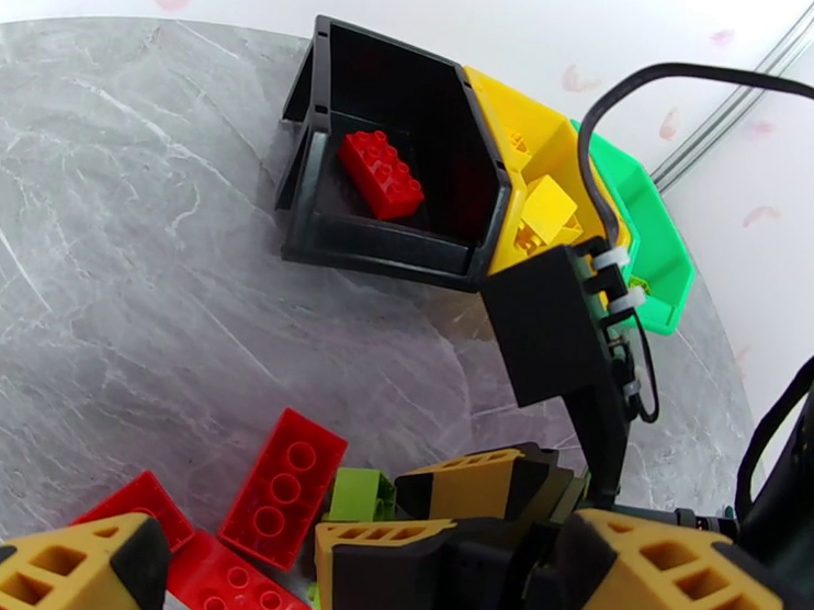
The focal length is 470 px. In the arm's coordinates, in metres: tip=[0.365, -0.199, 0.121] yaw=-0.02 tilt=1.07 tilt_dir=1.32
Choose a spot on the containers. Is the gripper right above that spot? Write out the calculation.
Containers: at (380, 252)
Where the gripper would land: (277, 551)
Error right in the image ≈ 0.039 m
Error up in the image ≈ 0.150 m
Image right, in the arm's axes = (cos(yaw), sin(yaw)) = (cos(-0.02), sin(-0.02)) = (1.000, -0.020)
Image up, in the arm's axes = (-sin(yaw), cos(yaw)) = (0.020, 1.000)
Move = error right × image right + error up × image up = 0.039 × (1.000, -0.020) + 0.150 × (0.020, 1.000) = (0.042, 0.149) m
Target = tip + move = (0.365, -0.199) + (0.042, 0.149) = (0.407, -0.050) m
Length of the move = √(0.042² + 0.149²) = 0.155 m
Lined up (within 0.02 m)? 0.155 ≥ 0.02, so no
